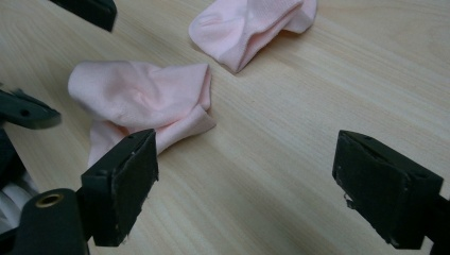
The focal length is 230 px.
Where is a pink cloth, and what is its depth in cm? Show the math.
Position in the image: (138, 97)
Edge pixels: (90, 113), (209, 91)
Span in the image = sqrt((209 - 90)^2 + (113 - 91)^2) = 121 px
Physical span: about 7.6 cm
Distance from the camera = focal length * physical span / span in the image = 230 * 7.6 / 121 = 14.4 cm
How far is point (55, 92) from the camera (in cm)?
20.7
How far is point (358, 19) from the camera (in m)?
0.167
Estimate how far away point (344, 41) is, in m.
0.161
